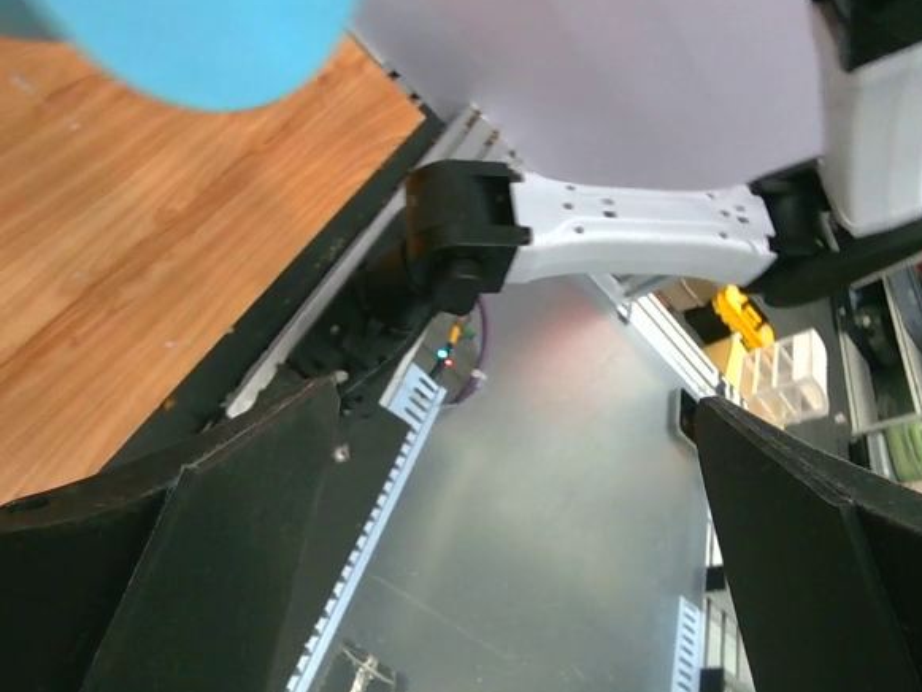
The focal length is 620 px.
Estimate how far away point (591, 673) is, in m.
0.50
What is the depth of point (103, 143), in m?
0.38
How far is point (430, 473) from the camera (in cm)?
46.3
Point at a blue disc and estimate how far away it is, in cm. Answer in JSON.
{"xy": [207, 24], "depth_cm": 12.9}
